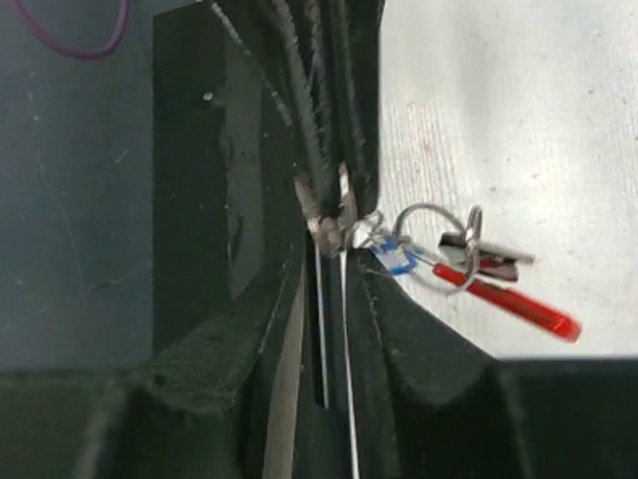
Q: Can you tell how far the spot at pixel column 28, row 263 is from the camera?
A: Roughly 565 millimeters from the viewpoint.
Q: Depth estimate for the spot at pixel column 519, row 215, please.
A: Maybe 390 millimeters.
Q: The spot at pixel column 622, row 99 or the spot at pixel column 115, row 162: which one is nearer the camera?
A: Should be the spot at pixel column 622, row 99.
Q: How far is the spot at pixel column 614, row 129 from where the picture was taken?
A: It's about 370 millimeters away.
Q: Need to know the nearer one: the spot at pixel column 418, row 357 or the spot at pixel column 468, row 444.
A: The spot at pixel column 468, row 444 is the nearer one.
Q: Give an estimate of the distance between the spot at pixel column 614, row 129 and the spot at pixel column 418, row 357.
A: Around 341 millimeters.
